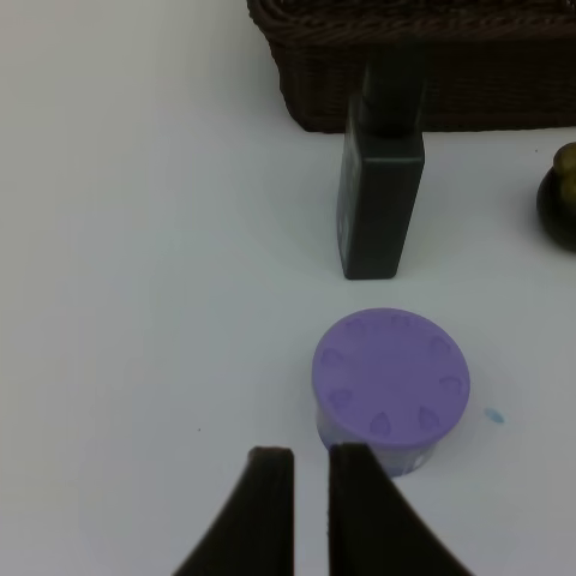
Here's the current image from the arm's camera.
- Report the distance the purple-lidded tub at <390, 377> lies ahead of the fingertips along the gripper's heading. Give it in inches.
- The forward offset of the purple-lidded tub at <390, 377> from the gripper's fingertips along the approach axis is 8.0 inches.
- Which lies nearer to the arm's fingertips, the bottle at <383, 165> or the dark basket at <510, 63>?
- Of the bottle at <383, 165> and the dark basket at <510, 63>, the one the claw is nearest to is the bottle.
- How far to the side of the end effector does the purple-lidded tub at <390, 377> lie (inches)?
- I need to move sideways to line up with the purple-lidded tub at <390, 377>, and the move is 1.8 inches to the right.
